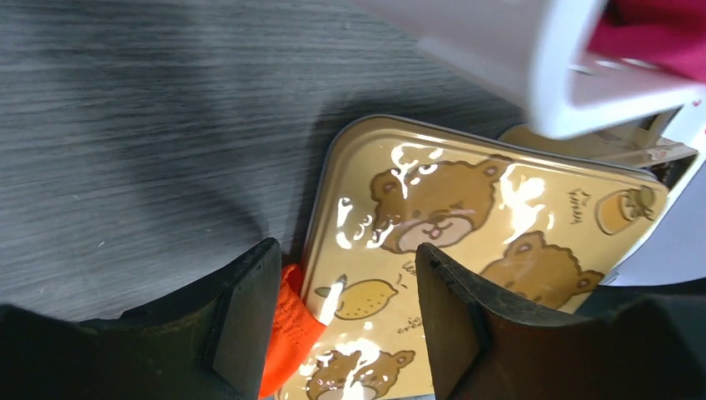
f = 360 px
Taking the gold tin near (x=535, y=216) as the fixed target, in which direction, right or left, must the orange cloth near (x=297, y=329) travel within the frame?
right
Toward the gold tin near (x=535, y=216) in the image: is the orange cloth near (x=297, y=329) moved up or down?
up
